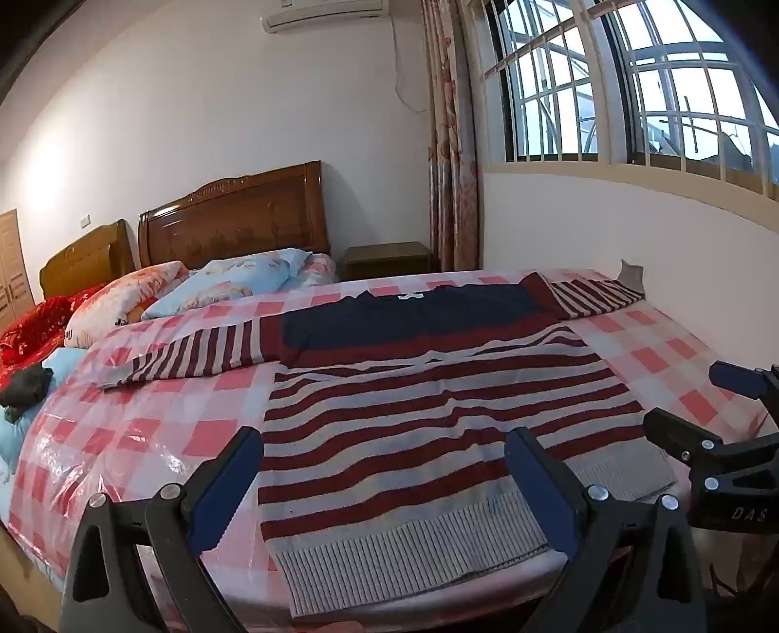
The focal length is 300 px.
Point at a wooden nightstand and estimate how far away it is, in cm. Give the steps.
Location: (407, 258)
Edge pixels: (343, 264), (431, 256)
Span in pixels = √((431 - 343)² + (264 - 256)²) = 88 px
True span ≈ 47.9 cm
Distance = focal length × true span / span in pixels = 300 × 47.9 / 88 = 163.3 cm
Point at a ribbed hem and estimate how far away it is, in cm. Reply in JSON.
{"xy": [409, 559], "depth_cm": 14.6}
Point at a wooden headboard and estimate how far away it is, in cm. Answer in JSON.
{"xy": [274, 210], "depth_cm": 159.5}
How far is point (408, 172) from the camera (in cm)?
162.6
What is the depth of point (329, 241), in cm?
176.7
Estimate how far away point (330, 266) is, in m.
1.57
